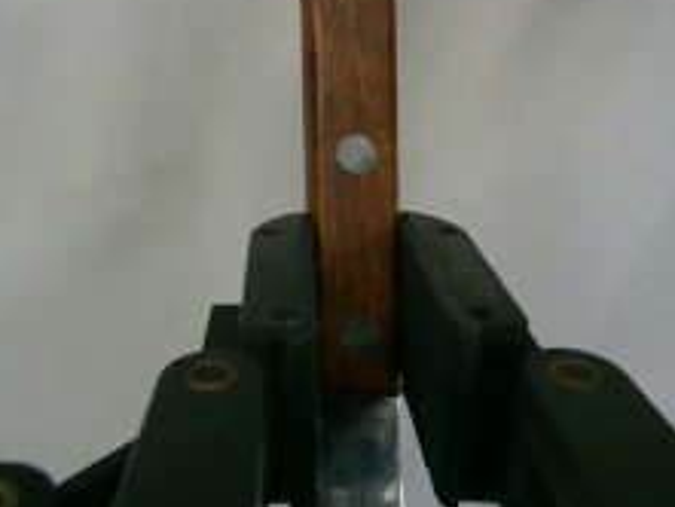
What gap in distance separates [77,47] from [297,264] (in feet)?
0.320

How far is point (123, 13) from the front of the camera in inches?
5.94

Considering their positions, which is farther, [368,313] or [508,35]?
[508,35]

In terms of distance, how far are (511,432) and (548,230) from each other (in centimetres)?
10.3

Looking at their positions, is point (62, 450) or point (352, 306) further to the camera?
point (62, 450)

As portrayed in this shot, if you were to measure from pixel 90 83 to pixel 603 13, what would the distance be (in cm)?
13.3

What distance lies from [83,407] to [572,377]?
0.358 ft

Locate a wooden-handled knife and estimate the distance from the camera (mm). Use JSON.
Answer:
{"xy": [349, 145], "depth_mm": 88}

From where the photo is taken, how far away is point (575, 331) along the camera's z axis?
0.166 meters

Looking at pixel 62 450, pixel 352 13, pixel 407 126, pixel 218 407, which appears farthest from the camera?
pixel 407 126

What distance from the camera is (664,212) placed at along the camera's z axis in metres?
0.174

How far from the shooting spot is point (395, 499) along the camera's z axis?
90 mm

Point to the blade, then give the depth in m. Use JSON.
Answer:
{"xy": [358, 484], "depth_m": 0.089}

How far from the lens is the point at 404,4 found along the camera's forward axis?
16.5 cm

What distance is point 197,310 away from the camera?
0.486ft

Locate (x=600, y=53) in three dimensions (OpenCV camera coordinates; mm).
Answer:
(68, -53, 175)

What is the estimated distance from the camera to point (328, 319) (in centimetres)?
8.9

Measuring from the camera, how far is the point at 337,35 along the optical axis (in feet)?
0.286

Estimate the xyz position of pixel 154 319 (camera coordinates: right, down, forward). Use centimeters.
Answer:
(-4.1, 1.5, 14.6)
